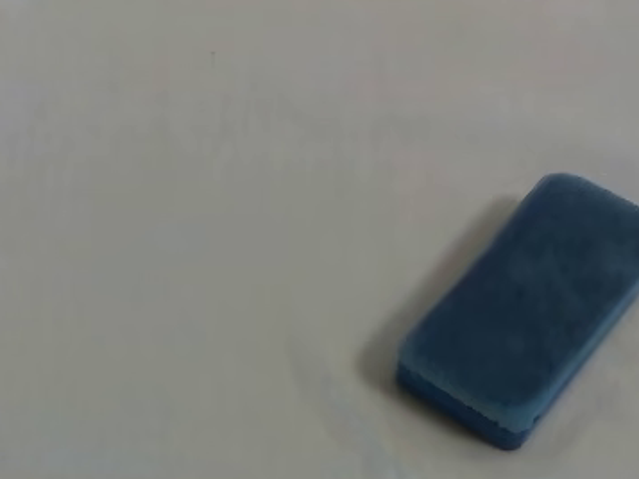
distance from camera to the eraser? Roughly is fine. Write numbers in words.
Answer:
three hundred ninety millimetres
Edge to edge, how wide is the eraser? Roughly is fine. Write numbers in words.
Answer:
fifty-four millimetres
